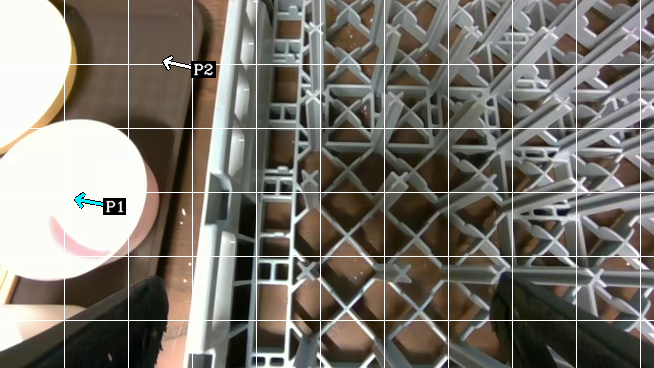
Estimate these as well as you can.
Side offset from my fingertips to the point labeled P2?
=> 15.7 cm left.
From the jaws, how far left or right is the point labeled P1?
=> 21.3 cm left.
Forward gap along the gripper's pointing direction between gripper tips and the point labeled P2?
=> 26.7 cm.
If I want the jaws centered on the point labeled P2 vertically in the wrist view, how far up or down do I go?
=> 4.5 cm up.
